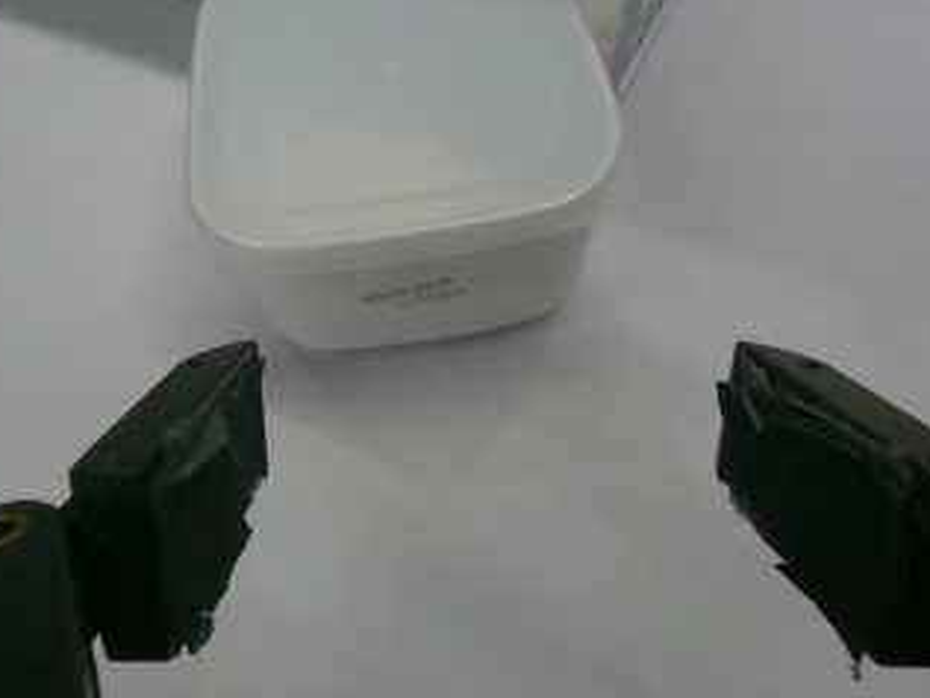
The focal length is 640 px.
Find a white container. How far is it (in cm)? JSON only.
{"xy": [404, 154], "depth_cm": 16.1}
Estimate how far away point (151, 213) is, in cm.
24.3
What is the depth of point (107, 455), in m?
0.068
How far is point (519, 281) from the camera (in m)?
0.178
